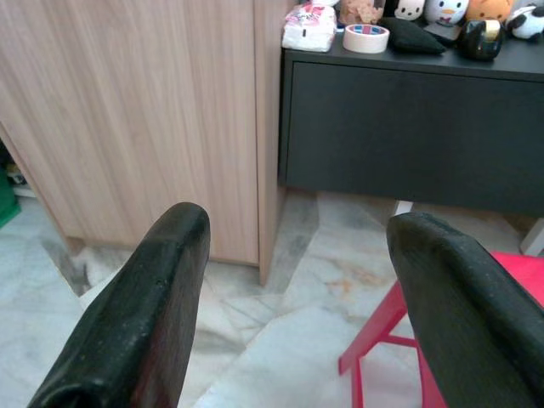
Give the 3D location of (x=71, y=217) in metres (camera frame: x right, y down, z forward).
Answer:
(-0.524, 0.038, 0.881)

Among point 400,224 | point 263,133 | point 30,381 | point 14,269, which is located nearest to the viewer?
point 400,224

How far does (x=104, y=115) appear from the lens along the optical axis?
662mm

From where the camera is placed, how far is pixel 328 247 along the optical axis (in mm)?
1045

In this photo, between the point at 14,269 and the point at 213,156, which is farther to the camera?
the point at 14,269

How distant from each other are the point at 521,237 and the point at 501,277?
1.282m

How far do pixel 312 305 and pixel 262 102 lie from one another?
1.796ft

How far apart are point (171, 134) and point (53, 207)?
1.441ft

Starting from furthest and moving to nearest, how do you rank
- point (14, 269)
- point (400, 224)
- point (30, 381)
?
point (14, 269) → point (30, 381) → point (400, 224)

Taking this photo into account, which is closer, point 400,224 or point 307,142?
point 400,224

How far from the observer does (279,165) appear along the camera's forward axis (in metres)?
0.876

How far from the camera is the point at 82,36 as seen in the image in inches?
22.24

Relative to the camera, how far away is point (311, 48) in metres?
0.689

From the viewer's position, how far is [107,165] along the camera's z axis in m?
0.745

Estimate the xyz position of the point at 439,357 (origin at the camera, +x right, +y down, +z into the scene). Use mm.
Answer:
(37, 35, 77)

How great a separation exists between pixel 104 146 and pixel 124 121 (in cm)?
8.8

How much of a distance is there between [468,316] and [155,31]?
600mm

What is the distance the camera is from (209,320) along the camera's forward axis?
2.820 ft

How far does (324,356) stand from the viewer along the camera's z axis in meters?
0.798

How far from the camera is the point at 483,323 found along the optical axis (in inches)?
2.39

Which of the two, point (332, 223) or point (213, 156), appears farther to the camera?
point (332, 223)

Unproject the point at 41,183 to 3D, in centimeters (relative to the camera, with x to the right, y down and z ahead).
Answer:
(-56.0, -4.6, 81.8)

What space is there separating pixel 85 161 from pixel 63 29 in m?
0.280
